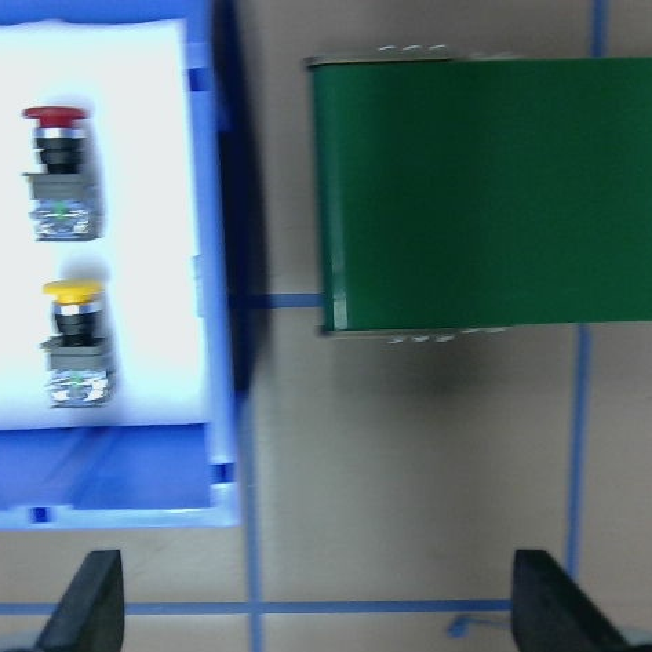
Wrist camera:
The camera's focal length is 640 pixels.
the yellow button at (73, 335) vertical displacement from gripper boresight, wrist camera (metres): up by 0.03
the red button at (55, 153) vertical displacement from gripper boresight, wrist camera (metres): up by 0.14
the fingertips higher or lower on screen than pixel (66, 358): lower
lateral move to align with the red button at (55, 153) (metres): left by 0.15
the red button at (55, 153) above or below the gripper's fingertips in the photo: above
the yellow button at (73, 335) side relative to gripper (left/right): left
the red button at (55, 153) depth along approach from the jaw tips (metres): 0.24
